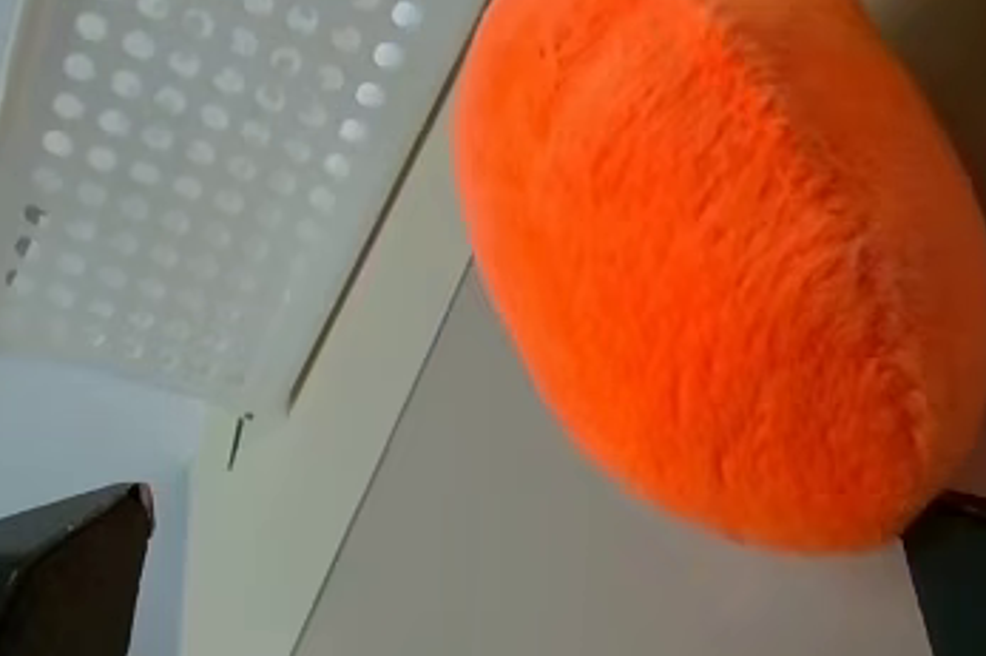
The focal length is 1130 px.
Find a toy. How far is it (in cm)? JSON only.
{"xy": [731, 237], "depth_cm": 9.3}
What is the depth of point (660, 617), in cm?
16.1
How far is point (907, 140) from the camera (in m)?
0.094
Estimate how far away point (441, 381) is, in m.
0.291
